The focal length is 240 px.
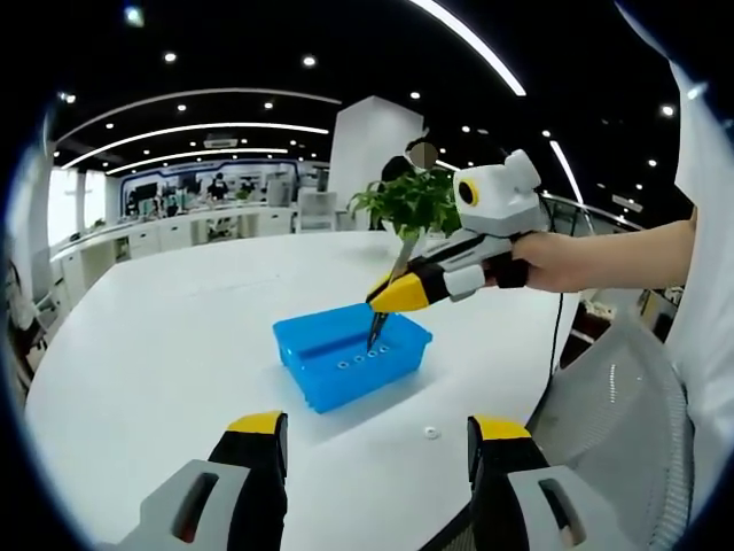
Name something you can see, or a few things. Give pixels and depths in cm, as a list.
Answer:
- tweezers (379,320): 21.9 cm
- blue container (334,389): 22.3 cm

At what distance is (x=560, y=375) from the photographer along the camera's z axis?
0.296 metres

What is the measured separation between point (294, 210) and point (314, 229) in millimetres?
358

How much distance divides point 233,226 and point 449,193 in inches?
164.47

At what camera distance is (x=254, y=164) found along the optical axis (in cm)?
399.2

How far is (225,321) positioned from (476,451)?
413 millimetres

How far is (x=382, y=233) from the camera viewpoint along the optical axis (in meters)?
1.346

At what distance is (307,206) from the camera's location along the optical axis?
271.4 centimetres

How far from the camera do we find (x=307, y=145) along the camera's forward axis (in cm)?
423.2

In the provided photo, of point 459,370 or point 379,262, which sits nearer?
point 459,370

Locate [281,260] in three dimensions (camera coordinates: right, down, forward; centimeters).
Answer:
(-30.3, -12.1, 69.7)

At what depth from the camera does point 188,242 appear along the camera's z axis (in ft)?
6.125

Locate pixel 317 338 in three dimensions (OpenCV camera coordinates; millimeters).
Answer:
(-85, 53, 319)

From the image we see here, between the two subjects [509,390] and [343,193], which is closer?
[509,390]

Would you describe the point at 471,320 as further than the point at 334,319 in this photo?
Yes

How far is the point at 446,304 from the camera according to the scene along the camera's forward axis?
1.723 feet

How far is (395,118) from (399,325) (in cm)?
353.8

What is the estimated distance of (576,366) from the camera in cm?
28.1
